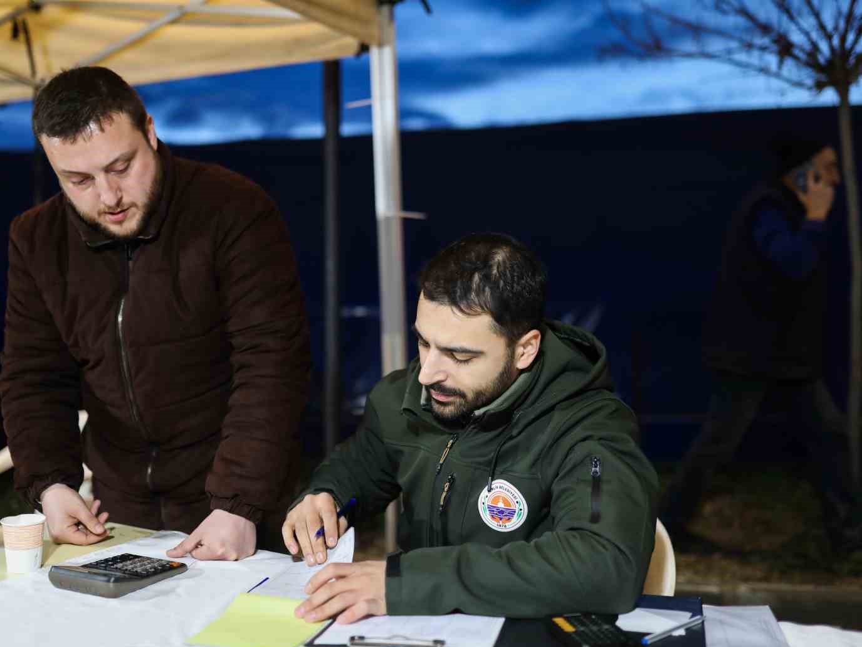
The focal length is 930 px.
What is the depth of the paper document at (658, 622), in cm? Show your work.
Opposite edges: (618, 616), (688, 621)
Physical span ≈ 9.8 cm
Span in the image = √((688 - 618)² + (621 - 616)²) = 70 px
Depth = focal length × physical span / span in the image = 930 × 9.8 / 70 = 130.2 cm
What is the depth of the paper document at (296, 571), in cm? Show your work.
Opposite edges: (250, 592), (354, 529)
Physical span ≈ 20.2 cm
Span in the image = √((354 - 250)² + (592 - 529)²) = 122 px
Depth = focal length × physical span / span in the image = 930 × 20.2 / 122 = 154.0 cm
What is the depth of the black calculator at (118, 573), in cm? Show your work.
Opposite edges: (54, 587), (186, 564)
Physical span ≈ 21.2 cm
Span in the image = √((186 - 54)² + (587 - 564)²) = 134 px
Depth = focal length × physical span / span in the image = 930 × 21.2 / 134 = 147.1 cm
